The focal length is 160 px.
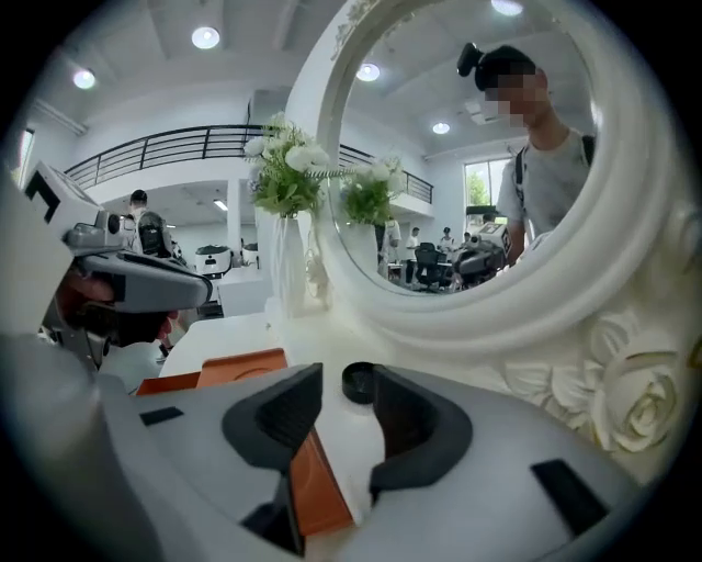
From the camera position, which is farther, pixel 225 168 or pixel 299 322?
pixel 225 168

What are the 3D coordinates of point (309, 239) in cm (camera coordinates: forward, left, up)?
(35.7, 8.4, 9.8)

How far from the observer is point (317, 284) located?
0.394 metres

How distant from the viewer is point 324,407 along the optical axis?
0.150 m

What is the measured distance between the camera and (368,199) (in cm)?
35.0

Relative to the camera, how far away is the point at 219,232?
357.6 centimetres

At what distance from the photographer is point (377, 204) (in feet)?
1.141

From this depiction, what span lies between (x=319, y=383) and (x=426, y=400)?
6.7 centimetres

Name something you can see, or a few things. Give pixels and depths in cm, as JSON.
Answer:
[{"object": "jar", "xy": [358, 383], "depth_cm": 16.6}, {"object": "box", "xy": [224, 368], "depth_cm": 20.5}]

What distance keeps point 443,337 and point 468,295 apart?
0.040 meters

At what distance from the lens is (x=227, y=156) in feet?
7.571

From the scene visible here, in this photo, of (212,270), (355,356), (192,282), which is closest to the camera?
(192,282)

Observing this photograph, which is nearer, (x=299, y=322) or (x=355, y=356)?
(x=355, y=356)

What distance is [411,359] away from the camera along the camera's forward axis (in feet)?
0.552

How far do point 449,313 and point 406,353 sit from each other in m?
0.081

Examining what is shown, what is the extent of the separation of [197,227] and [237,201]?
1929 mm

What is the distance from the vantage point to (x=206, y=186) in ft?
7.816

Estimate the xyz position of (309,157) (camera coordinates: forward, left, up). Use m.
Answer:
(0.212, 0.057, 0.191)
